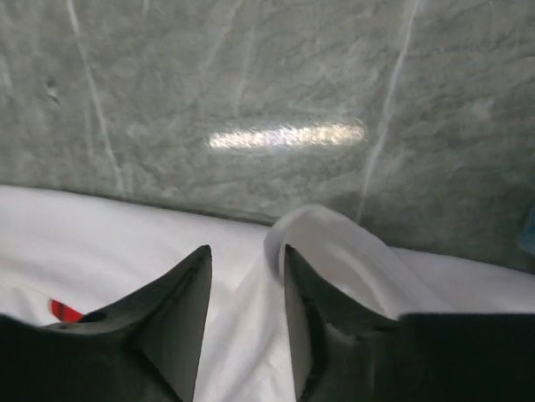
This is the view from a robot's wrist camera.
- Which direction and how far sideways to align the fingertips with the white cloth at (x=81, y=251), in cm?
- 14.1 cm to the left
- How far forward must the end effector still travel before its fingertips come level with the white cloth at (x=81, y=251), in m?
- 0.073 m
